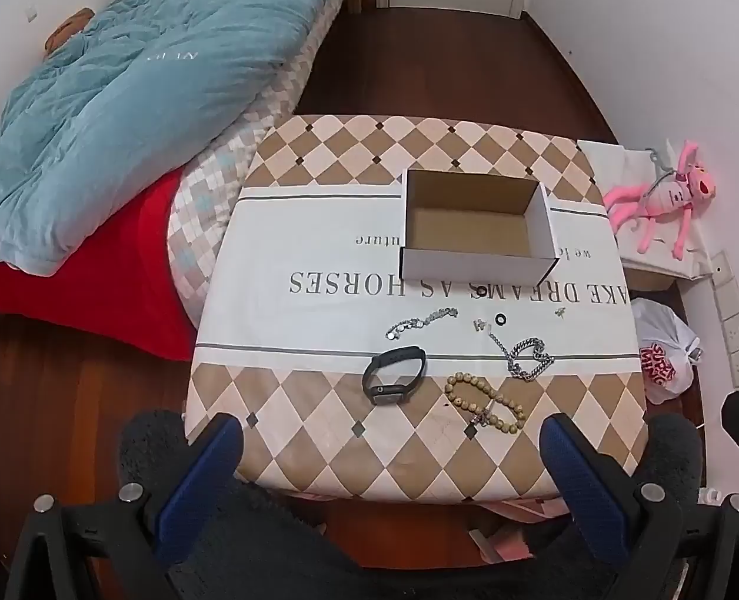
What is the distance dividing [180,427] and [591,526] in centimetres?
42.3

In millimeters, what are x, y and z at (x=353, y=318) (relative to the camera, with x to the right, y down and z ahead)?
(-19, 21, 419)

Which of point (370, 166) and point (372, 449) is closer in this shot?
point (372, 449)

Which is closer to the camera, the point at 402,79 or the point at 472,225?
the point at 472,225

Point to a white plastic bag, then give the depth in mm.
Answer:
(663, 357), 621 mm

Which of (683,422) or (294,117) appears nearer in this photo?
(683,422)

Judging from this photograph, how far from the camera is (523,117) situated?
1.22 meters

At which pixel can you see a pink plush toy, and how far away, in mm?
(663, 198), 700 mm

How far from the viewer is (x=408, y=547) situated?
2.145 ft

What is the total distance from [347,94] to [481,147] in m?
1.01

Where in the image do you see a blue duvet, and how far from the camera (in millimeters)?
[121,105], 386 millimeters

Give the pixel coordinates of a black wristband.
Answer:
[394, 374]

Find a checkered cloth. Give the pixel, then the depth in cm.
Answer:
[328, 440], 36.2 cm

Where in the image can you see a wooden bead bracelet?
[484, 403]

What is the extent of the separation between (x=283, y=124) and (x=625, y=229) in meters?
0.83

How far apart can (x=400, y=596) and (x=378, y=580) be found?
49mm

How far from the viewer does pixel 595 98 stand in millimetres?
1145

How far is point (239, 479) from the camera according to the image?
34.7cm

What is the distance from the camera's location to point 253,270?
0.46 metres

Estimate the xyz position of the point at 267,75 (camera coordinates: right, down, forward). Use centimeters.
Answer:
(-19.5, -41.8, 56.0)

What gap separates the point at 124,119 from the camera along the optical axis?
0.39 m

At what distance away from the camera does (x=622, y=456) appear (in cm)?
32.6

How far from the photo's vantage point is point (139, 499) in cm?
6.2
